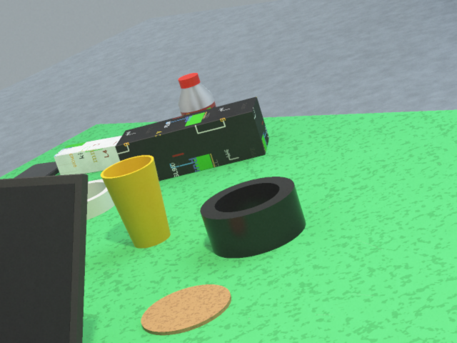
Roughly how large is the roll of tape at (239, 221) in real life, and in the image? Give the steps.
Real size: about 10.7 cm
Endpoints: (207, 232), (300, 203)
Size in pixels = sqrt((300 - 207)^2 + (232 - 203)^2) = 97 px
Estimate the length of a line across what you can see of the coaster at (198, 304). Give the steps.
Real size: about 9.4 cm
Endpoints: (142, 326), (230, 293)
Size in pixels = sqrt((230 - 142)^2 + (326 - 293)^2) = 94 px
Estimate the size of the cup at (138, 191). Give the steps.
Real size: about 11.1 cm
Endpoints: (124, 160), (162, 241)
Size in pixels = sqrt((162 - 124)^2 + (241 - 160)^2) = 89 px
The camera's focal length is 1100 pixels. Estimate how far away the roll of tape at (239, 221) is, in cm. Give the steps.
Distance from the camera = focal length * real size / size in pixels = 1100 * 10.7 / 97 = 121.3 cm
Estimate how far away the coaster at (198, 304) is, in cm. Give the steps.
Distance from the camera = focal length * real size / size in pixels = 1100 * 9.4 / 94 = 110.0 cm
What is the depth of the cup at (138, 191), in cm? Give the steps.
Distance from the camera = focal length * real size / size in pixels = 1100 * 11.1 / 89 = 137.2 cm
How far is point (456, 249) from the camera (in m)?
1.061
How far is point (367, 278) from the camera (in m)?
1.059
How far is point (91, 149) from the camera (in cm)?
166.9
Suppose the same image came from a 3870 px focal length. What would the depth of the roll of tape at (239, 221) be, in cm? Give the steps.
Distance from the camera = focal length * real size / size in pixels = 3870 * 10.7 / 97 = 426.9 cm
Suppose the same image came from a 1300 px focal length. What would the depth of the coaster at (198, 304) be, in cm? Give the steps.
Distance from the camera = focal length * real size / size in pixels = 1300 * 9.4 / 94 = 130.0 cm
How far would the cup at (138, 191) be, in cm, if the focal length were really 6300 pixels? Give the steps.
Distance from the camera = focal length * real size / size in pixels = 6300 * 11.1 / 89 = 785.7 cm
